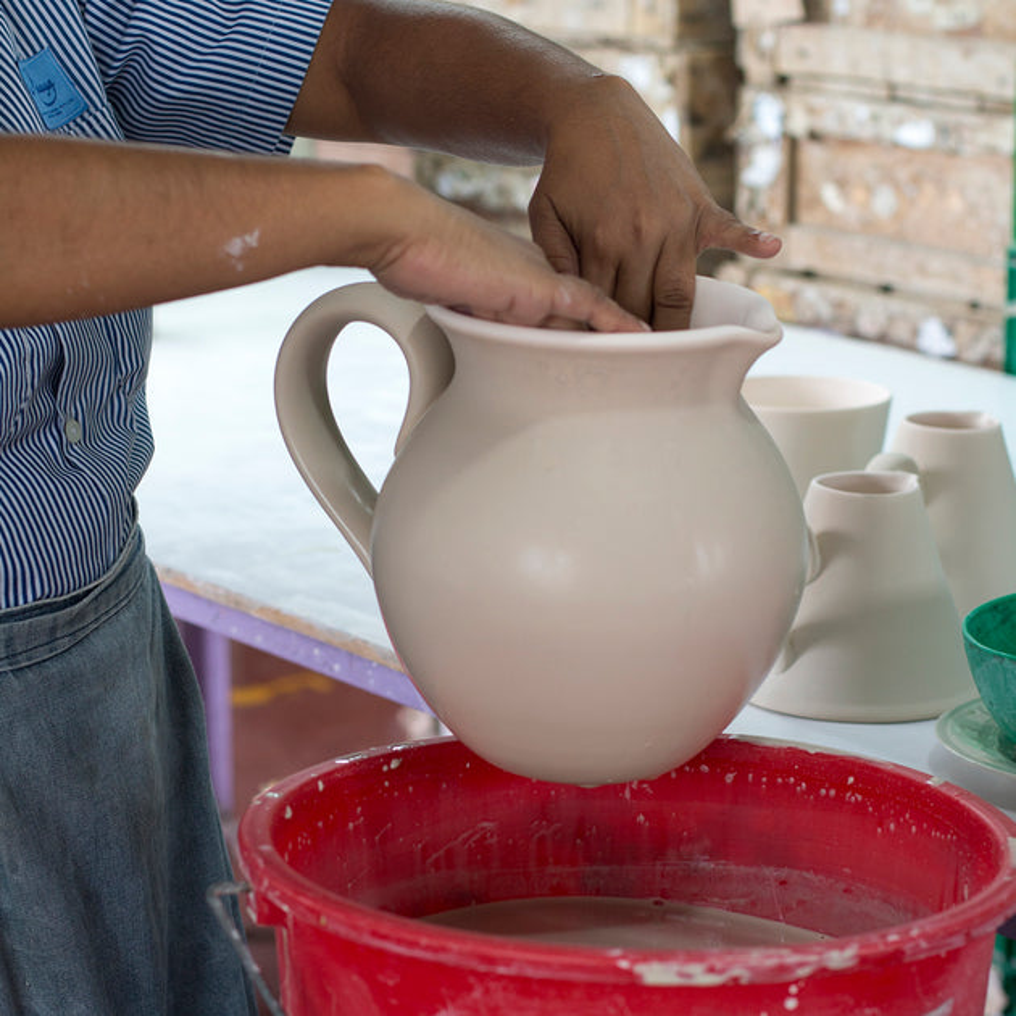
**Find the distance between pixel (91, 829) and the camera.**
Its depth is about 1.36 m.

**What's the depth to the jug handle at (318, 412)?**
Depth: 1.22 m.

**the depth at pixel (483, 513)?**
Around 1.09 m.

**Would you say the white ceramic vase at (871, 610) or the jug rim at (632, 342) is farther from the camera?**
That would be the white ceramic vase.

**whats closer to the camera the white ceramic jug at (566, 526) or pixel (318, 16)**
The white ceramic jug at (566, 526), by the look of it.

**Need the closer of the small ceramic cup at (820, 421) and pixel (247, 79) to the camera.**
pixel (247, 79)

